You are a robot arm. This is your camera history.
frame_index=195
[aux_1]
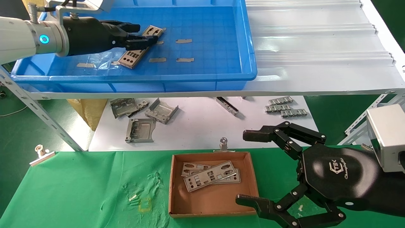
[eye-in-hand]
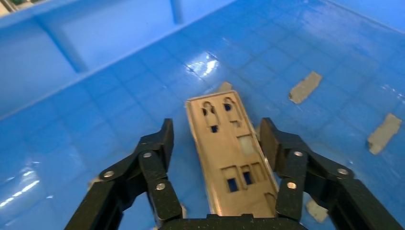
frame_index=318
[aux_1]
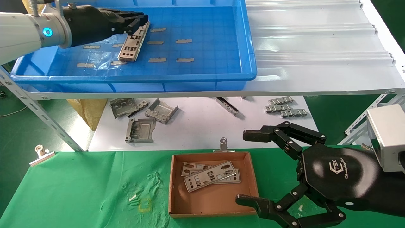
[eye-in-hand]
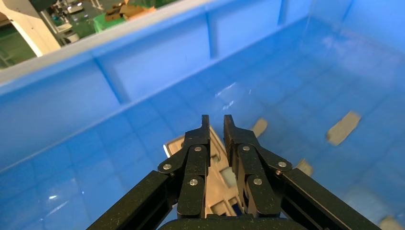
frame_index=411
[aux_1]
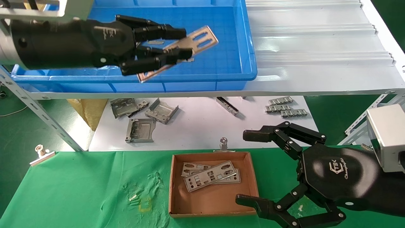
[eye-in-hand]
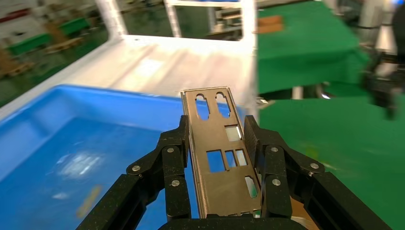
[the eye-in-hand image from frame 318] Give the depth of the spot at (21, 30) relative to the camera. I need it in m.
1.269 m
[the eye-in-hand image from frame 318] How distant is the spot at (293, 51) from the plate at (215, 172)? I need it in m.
0.195 m
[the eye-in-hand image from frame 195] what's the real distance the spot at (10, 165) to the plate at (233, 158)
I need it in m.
0.169 m
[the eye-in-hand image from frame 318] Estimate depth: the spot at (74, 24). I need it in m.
2.237 m
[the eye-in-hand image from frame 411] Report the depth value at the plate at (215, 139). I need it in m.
0.161 m
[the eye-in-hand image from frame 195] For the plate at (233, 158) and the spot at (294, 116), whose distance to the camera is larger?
the spot at (294, 116)
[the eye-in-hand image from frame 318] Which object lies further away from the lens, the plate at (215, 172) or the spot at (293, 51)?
the spot at (293, 51)
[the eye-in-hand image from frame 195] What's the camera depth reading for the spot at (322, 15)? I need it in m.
0.257 m
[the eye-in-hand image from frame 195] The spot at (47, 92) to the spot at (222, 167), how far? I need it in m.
0.174 m
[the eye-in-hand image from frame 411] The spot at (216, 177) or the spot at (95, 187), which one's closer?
the spot at (216, 177)
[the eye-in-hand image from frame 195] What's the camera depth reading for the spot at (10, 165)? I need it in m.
0.157 m
